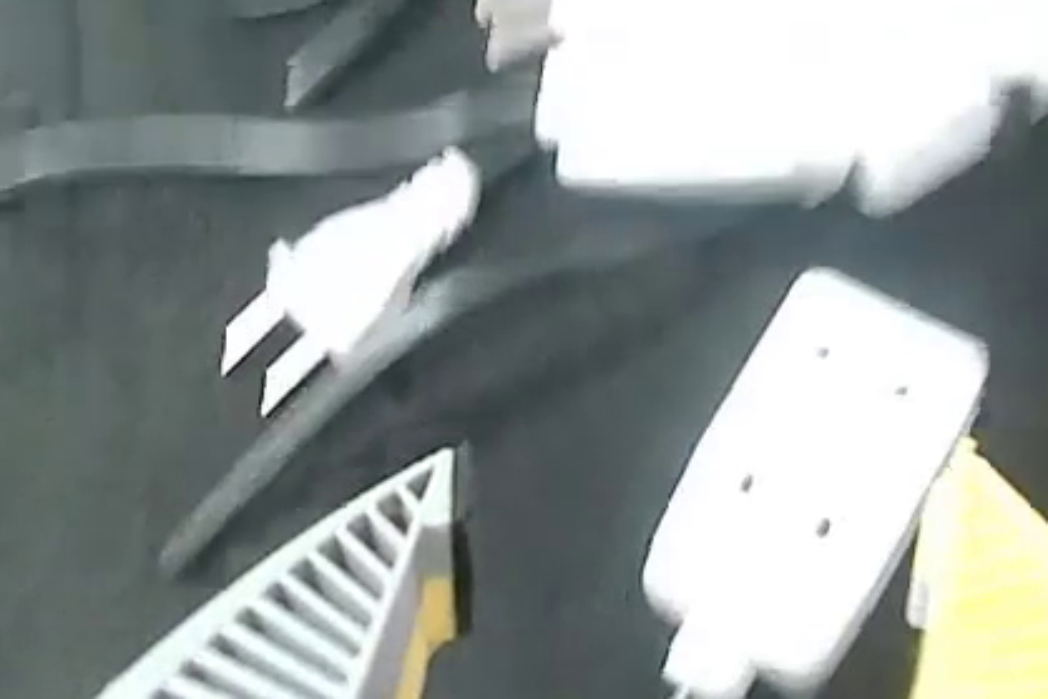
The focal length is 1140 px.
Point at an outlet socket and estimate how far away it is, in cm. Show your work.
Location: (820, 471)
Edges: (694, 448), (901, 555)
Apparent size = √((901 − 694)² + (555 − 448)²) = 233 px
Real size ≈ 3.2 cm
Distance from the camera = focal length × real size / apparent size = 1140 × 3.2 / 233 = 15.7 cm
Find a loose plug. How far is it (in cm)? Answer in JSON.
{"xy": [348, 262], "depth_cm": 20.6}
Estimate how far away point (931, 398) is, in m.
0.164
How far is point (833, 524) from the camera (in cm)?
15.9
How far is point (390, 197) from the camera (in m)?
0.223
